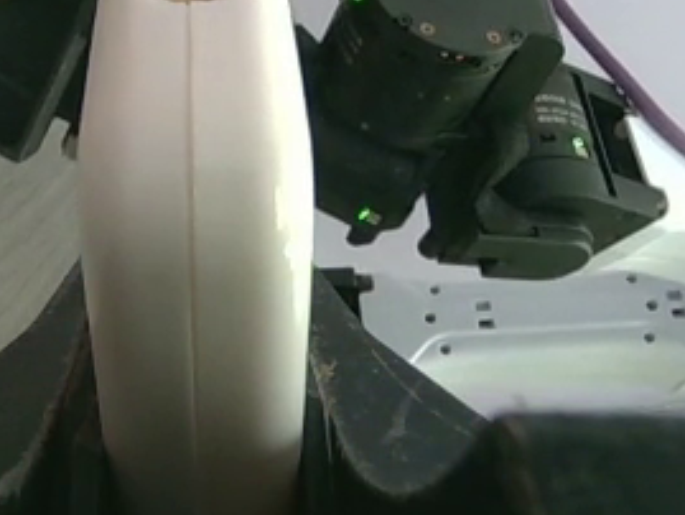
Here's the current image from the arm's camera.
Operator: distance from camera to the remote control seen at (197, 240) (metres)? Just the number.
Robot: 0.069
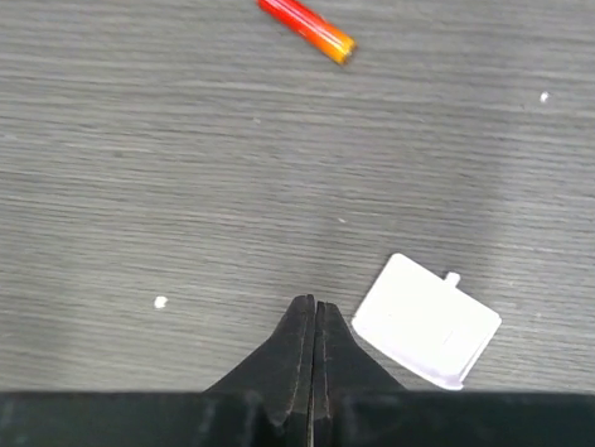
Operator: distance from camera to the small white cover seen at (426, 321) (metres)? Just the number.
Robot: 0.188
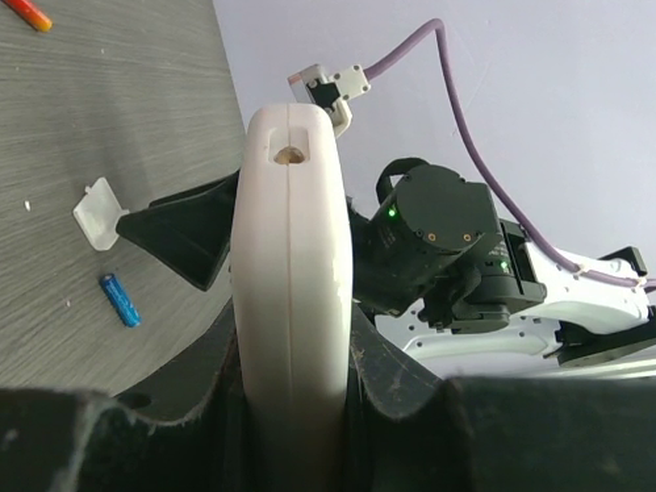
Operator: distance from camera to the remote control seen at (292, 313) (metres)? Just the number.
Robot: 0.069
